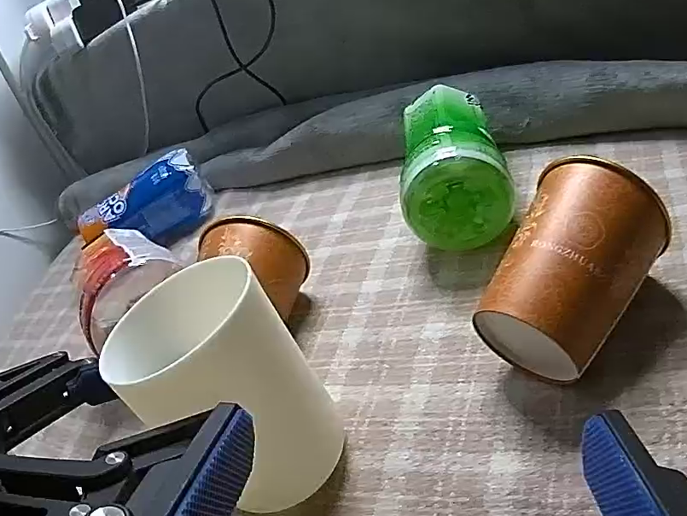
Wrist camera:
Q: After turning this image 90 degrees to the left, is the green bottle at (x=454, y=178) in the top or bottom half?
1) top
2) bottom
A: 1)
Q: Where would you grab the green bottle at (x=454, y=178), its right or left side, to pull it in toward the middle of the image?
1) left
2) right
A: 1)
